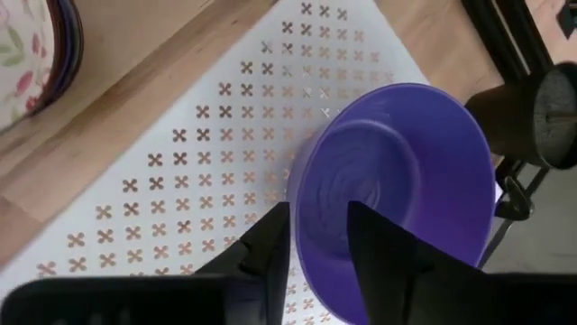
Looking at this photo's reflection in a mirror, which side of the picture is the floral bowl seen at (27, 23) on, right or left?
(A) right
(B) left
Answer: A
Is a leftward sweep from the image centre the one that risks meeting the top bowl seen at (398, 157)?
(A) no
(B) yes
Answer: A
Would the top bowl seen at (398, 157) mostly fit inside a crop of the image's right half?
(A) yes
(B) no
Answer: A
